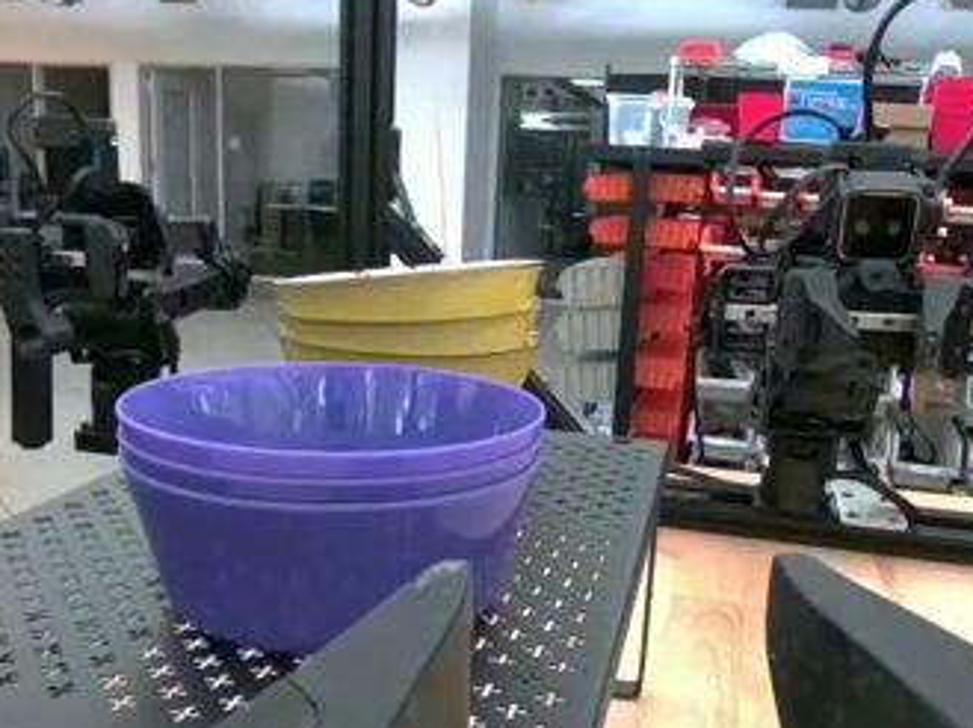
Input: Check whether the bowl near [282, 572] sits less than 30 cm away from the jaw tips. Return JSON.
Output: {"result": true}
